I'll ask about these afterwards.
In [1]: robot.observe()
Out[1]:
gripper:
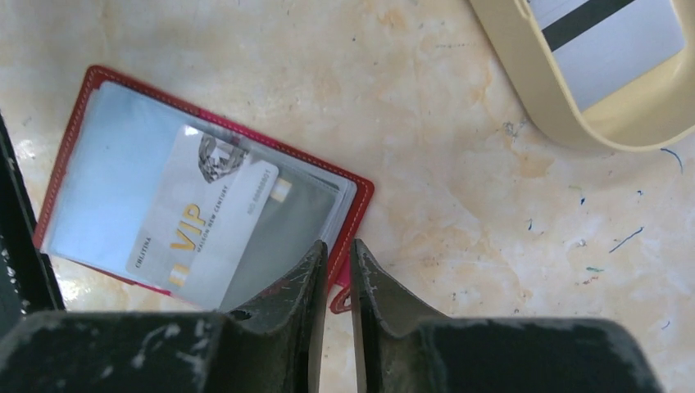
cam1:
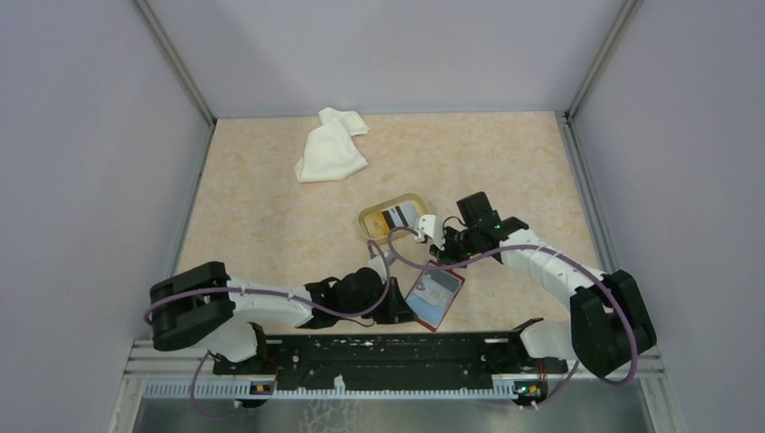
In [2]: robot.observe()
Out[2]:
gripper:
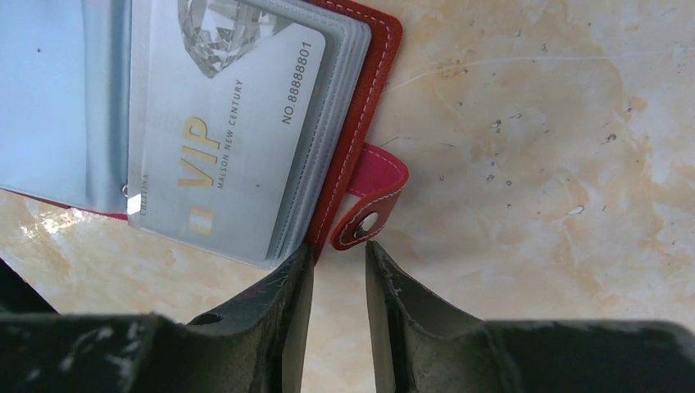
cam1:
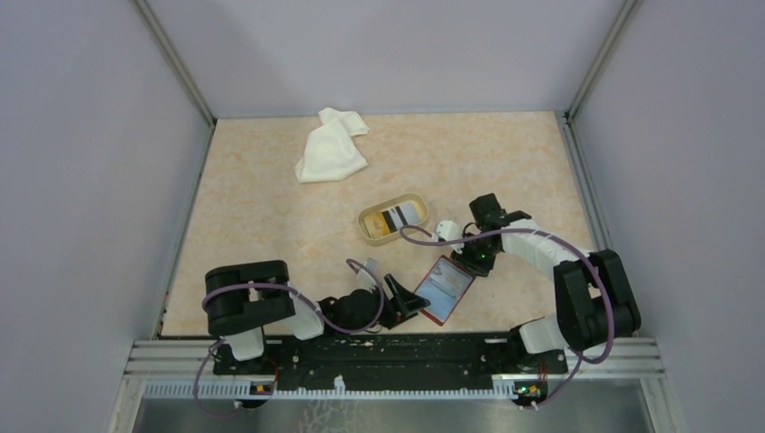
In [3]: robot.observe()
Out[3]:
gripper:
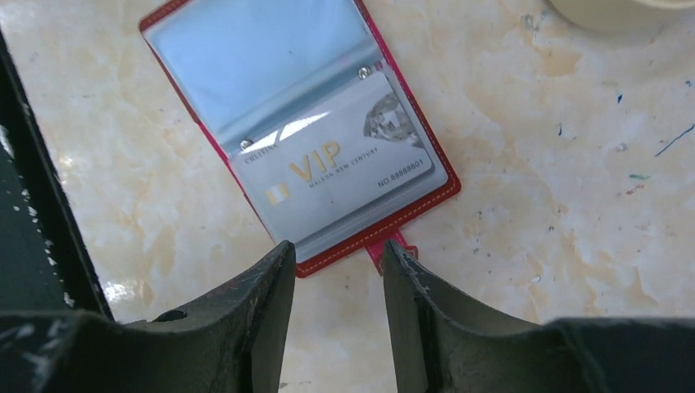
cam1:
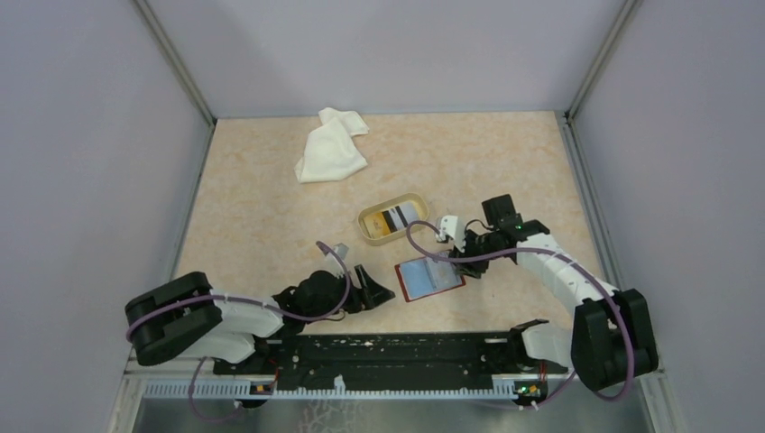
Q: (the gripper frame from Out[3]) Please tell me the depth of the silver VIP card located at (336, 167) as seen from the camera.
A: 17.6 cm.
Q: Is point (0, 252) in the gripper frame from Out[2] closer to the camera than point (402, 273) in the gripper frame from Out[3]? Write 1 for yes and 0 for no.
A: 0
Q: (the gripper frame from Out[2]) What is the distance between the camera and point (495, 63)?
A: 11.4 cm.
